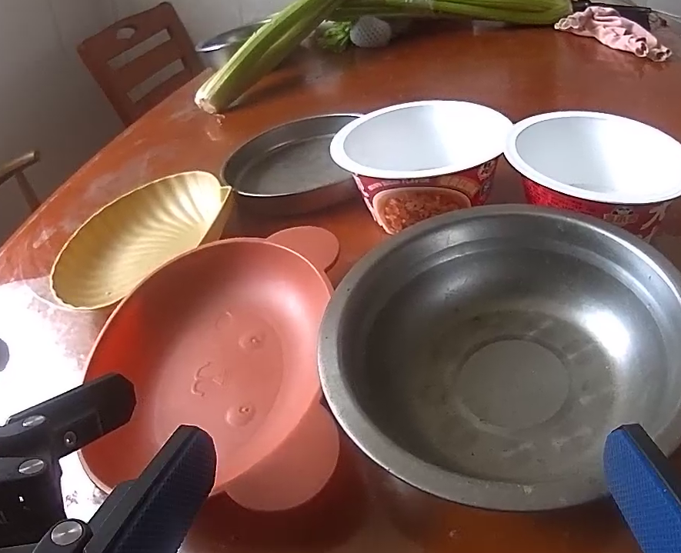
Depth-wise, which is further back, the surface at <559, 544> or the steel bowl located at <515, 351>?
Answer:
The steel bowl located at <515, 351> is more distant.
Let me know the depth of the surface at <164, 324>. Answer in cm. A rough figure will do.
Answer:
The depth is 25 cm.
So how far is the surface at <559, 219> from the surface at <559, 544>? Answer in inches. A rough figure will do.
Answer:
approx 5 in
